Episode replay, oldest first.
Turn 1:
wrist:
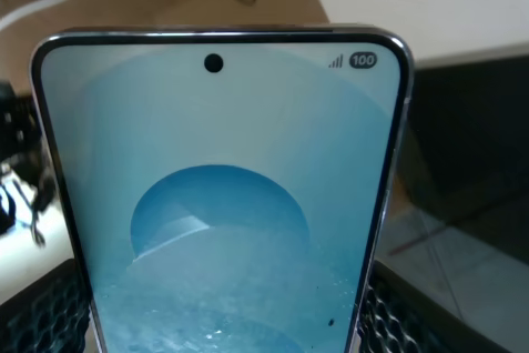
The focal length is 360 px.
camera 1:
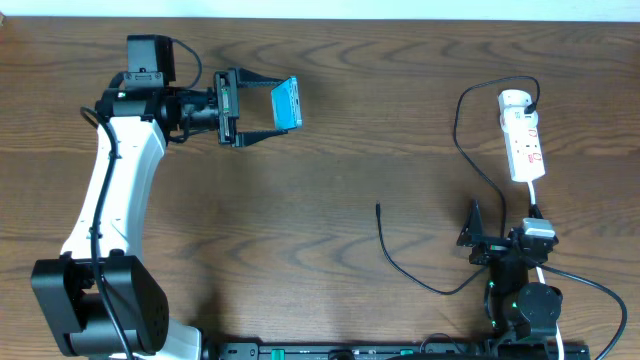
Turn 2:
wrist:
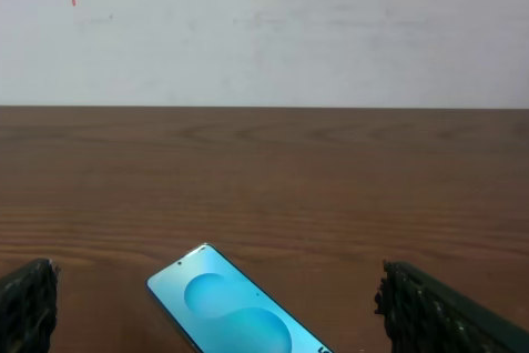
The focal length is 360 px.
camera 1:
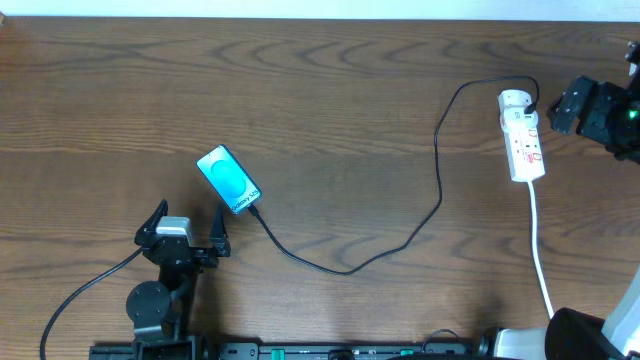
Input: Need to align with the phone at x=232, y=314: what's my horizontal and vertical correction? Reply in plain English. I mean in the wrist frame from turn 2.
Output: Go 11mm right and 151mm down.
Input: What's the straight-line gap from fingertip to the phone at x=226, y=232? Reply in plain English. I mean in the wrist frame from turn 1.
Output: 22mm.
